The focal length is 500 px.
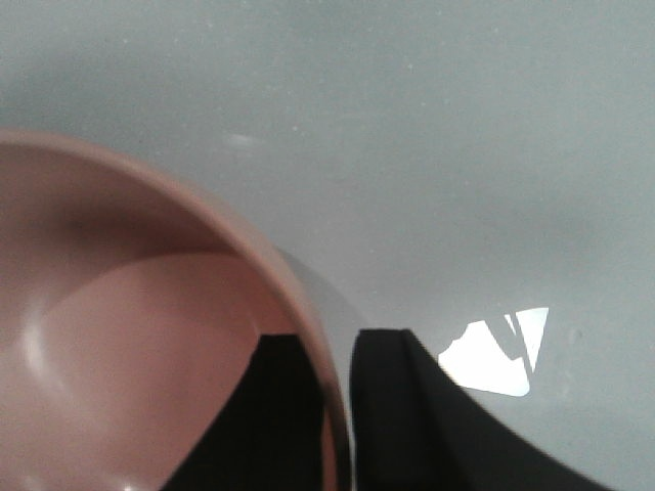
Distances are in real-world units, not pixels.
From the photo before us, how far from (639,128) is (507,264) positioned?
5.1 cm

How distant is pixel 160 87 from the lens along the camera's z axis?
0.511 feet

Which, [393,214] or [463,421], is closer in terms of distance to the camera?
[463,421]

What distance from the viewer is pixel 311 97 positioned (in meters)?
0.15

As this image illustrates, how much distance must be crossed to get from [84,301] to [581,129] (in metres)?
0.15

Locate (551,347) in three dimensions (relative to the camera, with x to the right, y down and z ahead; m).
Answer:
(0.068, 0.034, 0.152)

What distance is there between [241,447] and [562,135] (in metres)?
0.12

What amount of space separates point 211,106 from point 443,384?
0.11 m

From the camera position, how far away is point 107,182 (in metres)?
0.13

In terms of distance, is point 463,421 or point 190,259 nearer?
point 463,421

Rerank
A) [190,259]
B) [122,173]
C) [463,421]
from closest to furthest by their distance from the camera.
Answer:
[463,421], [122,173], [190,259]

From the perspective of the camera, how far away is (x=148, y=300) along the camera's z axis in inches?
5.97

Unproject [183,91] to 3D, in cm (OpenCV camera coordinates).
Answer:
(-4.3, -4.3, 15.5)

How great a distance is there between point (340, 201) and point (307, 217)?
0.037ft

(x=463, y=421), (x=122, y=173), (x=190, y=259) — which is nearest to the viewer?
(x=463, y=421)

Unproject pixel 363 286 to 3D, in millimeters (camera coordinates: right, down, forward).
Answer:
(12, 17, 157)

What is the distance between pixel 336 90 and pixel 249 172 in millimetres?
36

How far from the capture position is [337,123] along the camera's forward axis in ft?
0.49

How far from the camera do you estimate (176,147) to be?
15.8 cm

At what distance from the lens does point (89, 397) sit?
15.3 cm

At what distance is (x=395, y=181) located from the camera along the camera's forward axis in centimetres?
15.0

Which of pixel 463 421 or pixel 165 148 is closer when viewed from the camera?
pixel 463 421

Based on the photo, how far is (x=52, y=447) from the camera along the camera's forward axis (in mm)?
148
